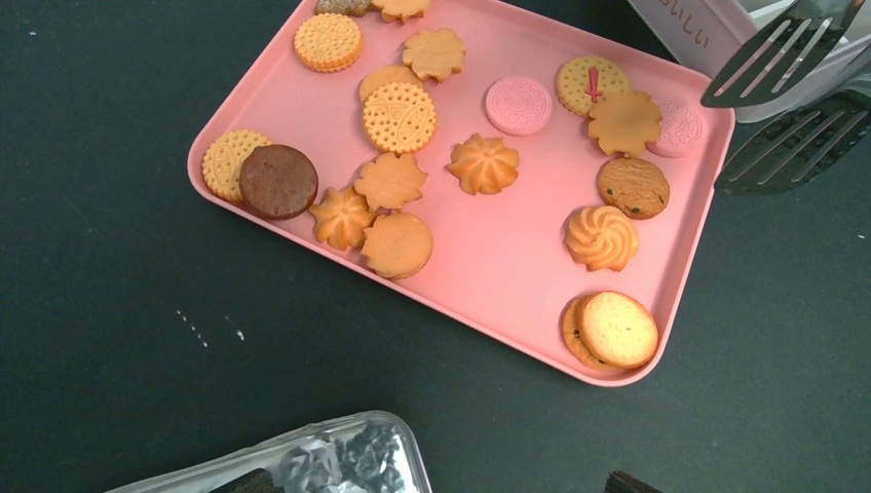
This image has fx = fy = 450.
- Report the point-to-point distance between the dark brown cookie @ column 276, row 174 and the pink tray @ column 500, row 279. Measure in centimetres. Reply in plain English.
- As the crow flies, the dark brown cookie @ column 276, row 174 to the pink tray @ column 500, row 279 is 14.3 centimeters.
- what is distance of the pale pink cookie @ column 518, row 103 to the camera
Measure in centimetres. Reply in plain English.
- The z-distance from the camera to the pale pink cookie @ column 518, row 103 is 29.3 centimeters.
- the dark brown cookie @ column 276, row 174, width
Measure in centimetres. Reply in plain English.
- From the image, the width of the dark brown cookie @ column 276, row 174 is estimated at 4.3 centimeters.
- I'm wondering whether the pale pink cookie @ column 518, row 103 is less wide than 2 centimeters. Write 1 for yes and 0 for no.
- 0
